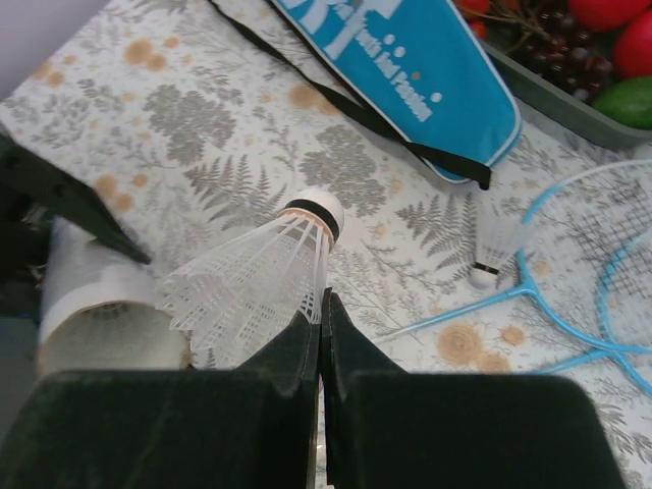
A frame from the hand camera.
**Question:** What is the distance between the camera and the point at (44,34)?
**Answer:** 62.4 centimeters

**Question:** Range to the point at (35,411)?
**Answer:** 3.2 centimeters

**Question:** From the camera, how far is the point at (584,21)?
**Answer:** 43.4 centimeters

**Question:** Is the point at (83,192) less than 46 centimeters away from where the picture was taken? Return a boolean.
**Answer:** true

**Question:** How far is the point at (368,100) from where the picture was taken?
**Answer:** 48.6 centimeters

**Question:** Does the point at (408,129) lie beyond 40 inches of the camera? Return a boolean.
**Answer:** false

